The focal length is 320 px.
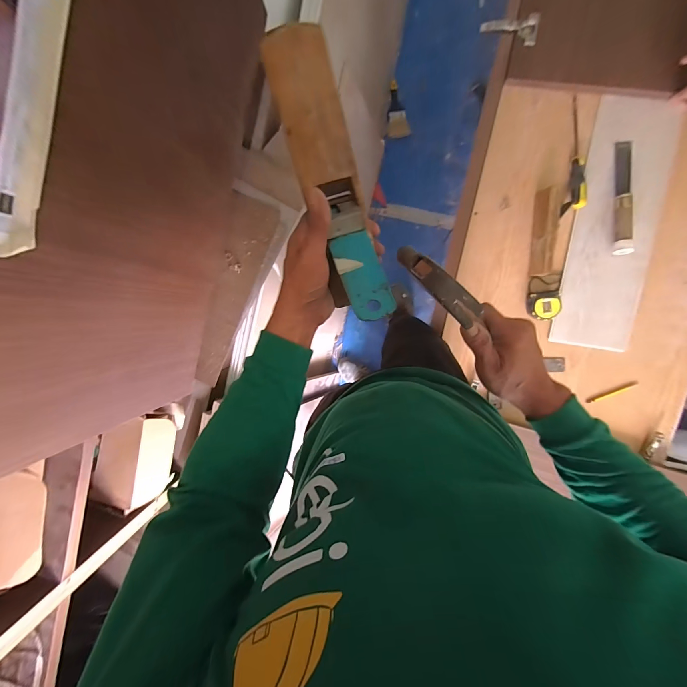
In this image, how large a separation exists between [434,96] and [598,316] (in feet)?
3.79

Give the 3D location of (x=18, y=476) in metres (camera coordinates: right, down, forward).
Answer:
(-0.409, 0.168, 0.397)

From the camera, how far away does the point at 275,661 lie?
163 millimetres

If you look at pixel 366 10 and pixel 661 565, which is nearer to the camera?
pixel 661 565

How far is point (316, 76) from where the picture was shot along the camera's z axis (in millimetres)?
314

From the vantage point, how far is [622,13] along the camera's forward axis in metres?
0.67

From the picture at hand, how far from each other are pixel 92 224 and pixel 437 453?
478 mm

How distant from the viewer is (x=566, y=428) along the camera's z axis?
37.0cm

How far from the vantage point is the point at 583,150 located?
2.407ft

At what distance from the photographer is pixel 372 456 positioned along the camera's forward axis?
317 mm

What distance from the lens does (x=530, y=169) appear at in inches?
29.60

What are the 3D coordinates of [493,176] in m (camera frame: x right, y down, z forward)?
(0.360, -0.401, 0.757)

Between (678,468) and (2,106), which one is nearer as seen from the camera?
(2,106)

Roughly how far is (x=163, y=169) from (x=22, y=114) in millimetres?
204

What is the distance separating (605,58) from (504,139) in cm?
25.9

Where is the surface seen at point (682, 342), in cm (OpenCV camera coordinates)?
(80.9, -0.1, 75.4)

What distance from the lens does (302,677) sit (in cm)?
15.3

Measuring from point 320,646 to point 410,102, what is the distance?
5.578ft

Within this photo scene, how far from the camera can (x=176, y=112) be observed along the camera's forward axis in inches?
18.34

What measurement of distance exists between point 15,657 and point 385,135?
70.37 inches

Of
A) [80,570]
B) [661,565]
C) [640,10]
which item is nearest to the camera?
[661,565]

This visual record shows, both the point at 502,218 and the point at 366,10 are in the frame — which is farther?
the point at 366,10

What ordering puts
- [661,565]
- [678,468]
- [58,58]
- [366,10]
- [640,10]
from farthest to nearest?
[678,468], [366,10], [640,10], [58,58], [661,565]
